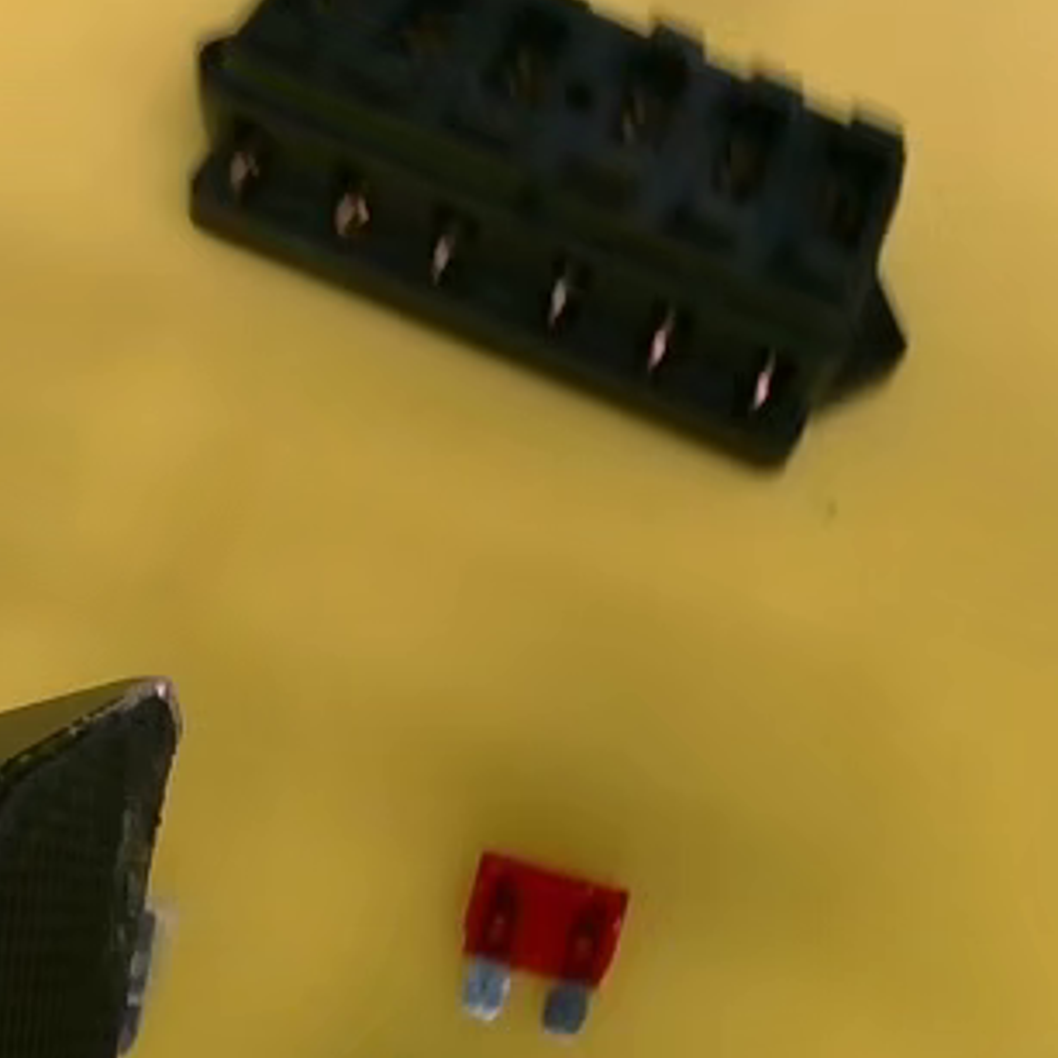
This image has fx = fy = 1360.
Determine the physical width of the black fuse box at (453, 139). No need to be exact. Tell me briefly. Approximately 5 centimeters.
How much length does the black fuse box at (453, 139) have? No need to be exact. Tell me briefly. close to 10 centimeters
